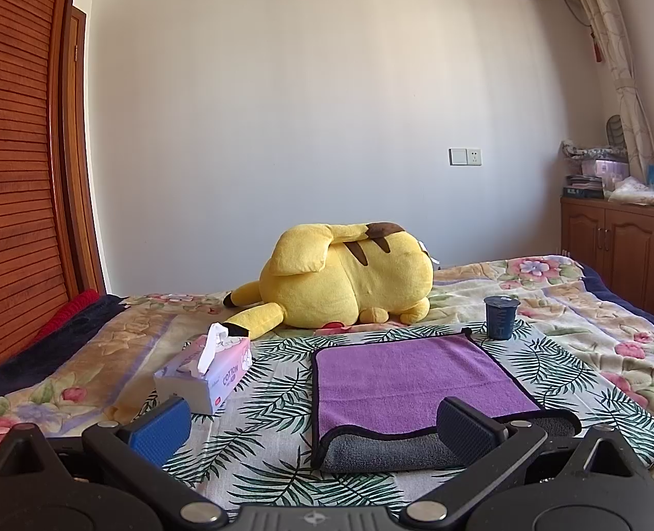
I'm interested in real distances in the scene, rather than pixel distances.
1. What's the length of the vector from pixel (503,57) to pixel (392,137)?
0.78 m
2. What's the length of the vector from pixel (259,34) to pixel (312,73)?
0.33 m
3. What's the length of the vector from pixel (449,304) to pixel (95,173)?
1.75 m
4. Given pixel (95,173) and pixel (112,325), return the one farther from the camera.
pixel (95,173)
